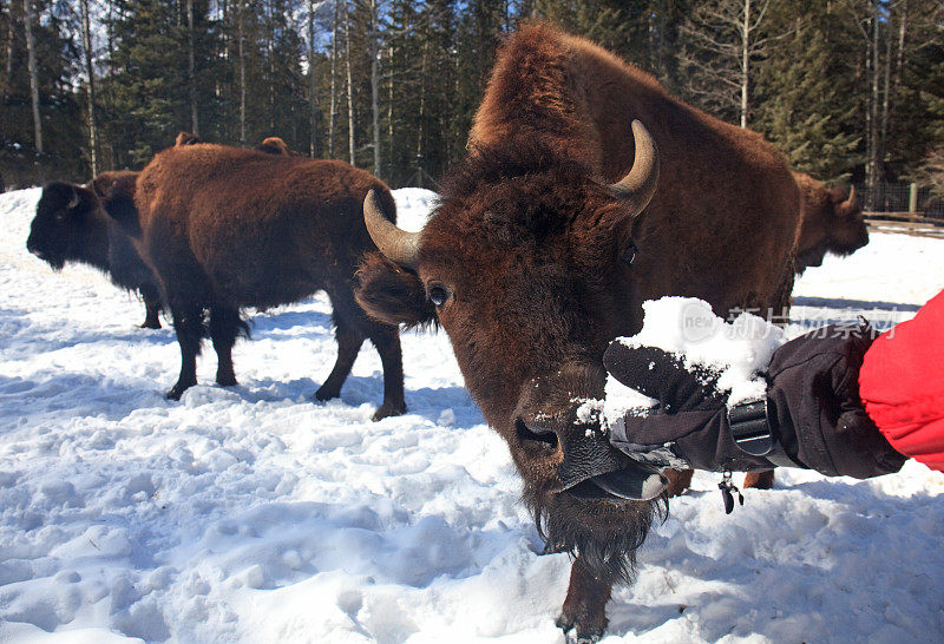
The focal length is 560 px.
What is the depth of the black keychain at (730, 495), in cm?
174.9
